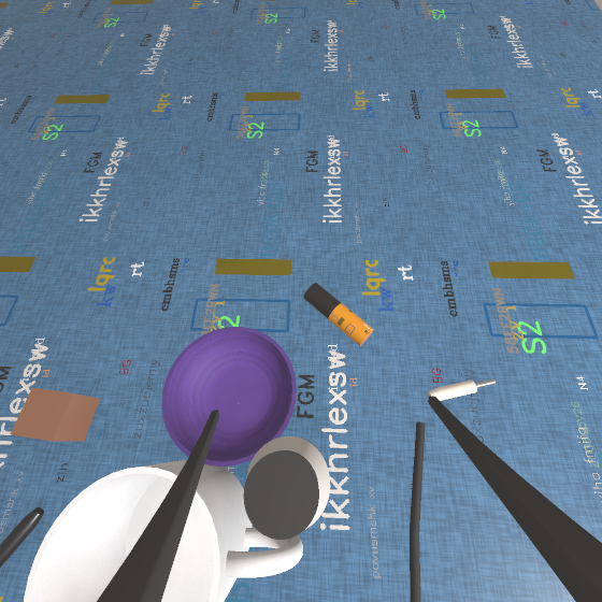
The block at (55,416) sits 21.8 centimeters from the camera.
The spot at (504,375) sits 25.0 centimeters from the camera.
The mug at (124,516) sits 20.6 centimeters from the camera.
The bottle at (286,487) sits 12.3 centimeters from the camera.
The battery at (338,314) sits 25.8 centimeters from the camera.
